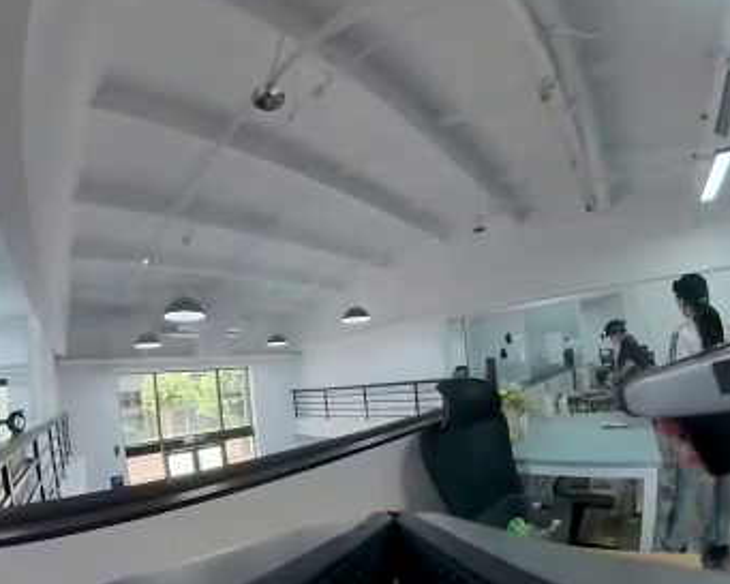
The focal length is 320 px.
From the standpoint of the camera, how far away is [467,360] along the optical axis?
5.75 m

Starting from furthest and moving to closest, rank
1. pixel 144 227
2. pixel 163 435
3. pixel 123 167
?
1. pixel 163 435
2. pixel 144 227
3. pixel 123 167

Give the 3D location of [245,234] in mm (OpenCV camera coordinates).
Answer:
(-1806, -905, 4892)

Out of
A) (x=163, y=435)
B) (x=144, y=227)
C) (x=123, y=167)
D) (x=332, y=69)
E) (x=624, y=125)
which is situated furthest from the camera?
(x=163, y=435)

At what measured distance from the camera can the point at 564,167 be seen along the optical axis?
12.903 ft

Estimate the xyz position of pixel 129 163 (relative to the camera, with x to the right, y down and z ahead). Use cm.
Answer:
(-265.2, -155.1, 330.1)

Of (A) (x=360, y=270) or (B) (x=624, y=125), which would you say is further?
(A) (x=360, y=270)

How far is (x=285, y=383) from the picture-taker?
7078 mm

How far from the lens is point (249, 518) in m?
0.57

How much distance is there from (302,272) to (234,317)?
1.79m

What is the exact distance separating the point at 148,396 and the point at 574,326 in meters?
8.30

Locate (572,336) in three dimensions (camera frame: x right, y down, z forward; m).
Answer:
(3.415, 0.628, 4.658)

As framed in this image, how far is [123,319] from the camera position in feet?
19.72

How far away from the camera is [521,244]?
5.25 m

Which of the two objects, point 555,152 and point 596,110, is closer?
point 596,110

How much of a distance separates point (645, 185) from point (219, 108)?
5705mm

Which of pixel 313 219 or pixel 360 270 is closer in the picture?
pixel 313 219

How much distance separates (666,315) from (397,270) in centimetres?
483.8

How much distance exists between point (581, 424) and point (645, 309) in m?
3.70

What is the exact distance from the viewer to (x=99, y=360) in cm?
545.2

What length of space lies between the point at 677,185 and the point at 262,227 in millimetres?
6386

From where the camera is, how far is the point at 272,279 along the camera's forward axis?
20.971 feet

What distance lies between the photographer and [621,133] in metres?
2.98
